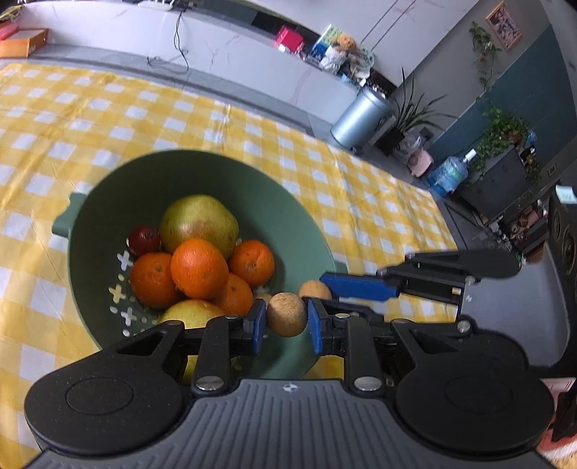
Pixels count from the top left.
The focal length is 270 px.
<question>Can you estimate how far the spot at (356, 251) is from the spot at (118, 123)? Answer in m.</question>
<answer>0.388 m</answer>
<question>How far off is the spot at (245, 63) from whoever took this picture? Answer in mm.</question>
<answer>1318 mm</answer>
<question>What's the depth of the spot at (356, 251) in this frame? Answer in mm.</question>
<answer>391 mm</answer>
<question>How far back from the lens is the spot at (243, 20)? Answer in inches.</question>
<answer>50.5 in</answer>
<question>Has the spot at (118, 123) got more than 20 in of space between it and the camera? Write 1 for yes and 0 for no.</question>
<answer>0</answer>
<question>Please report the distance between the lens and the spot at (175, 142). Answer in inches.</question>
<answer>12.6 in</answer>
